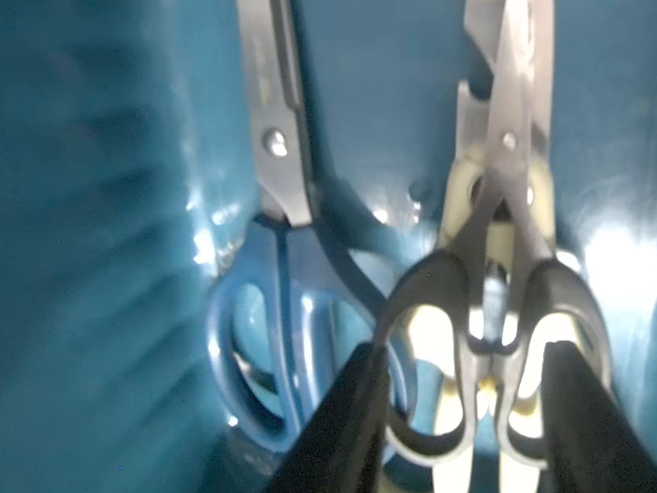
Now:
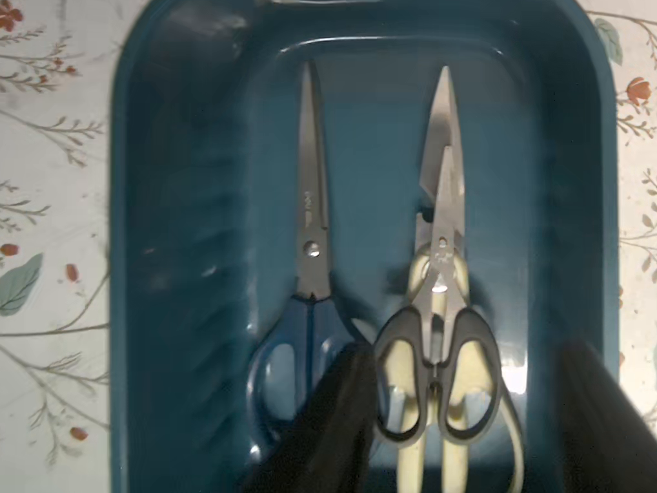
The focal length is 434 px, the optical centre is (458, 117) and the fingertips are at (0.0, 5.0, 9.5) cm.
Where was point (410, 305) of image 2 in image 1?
[449, 249]
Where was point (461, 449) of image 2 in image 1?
[528, 467]
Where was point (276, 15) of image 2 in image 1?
out of view
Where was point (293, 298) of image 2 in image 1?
[256, 220]
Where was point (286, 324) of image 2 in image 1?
[248, 260]
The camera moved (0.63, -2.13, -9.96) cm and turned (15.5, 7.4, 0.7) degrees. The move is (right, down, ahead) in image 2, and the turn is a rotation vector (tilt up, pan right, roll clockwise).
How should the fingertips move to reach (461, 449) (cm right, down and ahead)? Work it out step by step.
Same point in image 1: (528, 467)
Lens distortion: small
With the camera's turn undone = (528, 467) rotated by (-15.5, -7.4, -0.7) degrees = (491, 712)
Disparity in y = 712 − 449 = 263 px
Pixels from centre = 712 − 117 = 595 px
Depth = (focal length × move down − pixels from centre × move ahead) ÷ disparity = (434 × (-2.13) − 595 × (-9.96)) ÷ 263 = (-924.42 − (-5926.2)) ÷ 263 = 5001.78 ÷ 263 = 19.0 cm
Right of the camera ≈ 0.1 cm
Down from the camera ≈ 13.6 cm
Offset = (right, down, depth) − fingertips = (0.1, 13.6, 19.0) − (0.0, 5.0, 9.5) = (0.1, 8.6, 9.5) cm
Is that point where the fingertips would close? no
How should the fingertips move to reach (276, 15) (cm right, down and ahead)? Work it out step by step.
Same point in image 1: out of view, so can't triangulate
Depth by eye ≈ 18.3 cm
Right of the camera ≈ -7.7 cm
Down from the camera ≈ -4.0 cm
Offset = (right, down, depth) − fingertips = (-7.7, -4.0, 18.3) − (0.0, 5.0, 9.5) = (-7.7, -9.0, 8.8) cm
Is that point where the fingertips would close? no
